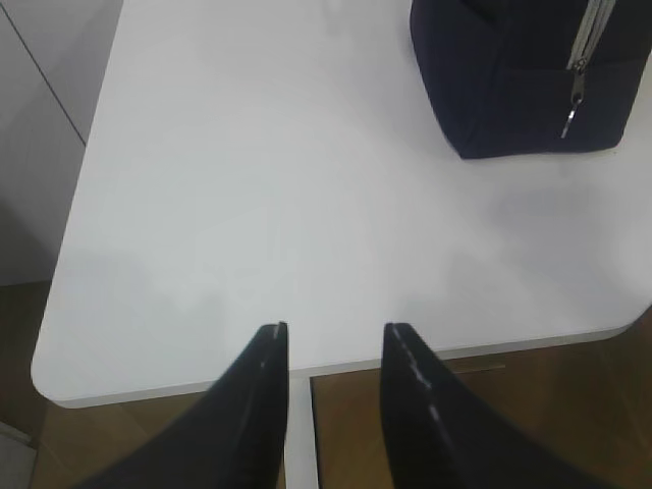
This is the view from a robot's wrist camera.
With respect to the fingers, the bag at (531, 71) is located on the right.
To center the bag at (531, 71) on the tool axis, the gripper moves 13.8 cm right and 5.1 cm up.
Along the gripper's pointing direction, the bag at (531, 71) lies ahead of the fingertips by 26.9 cm.
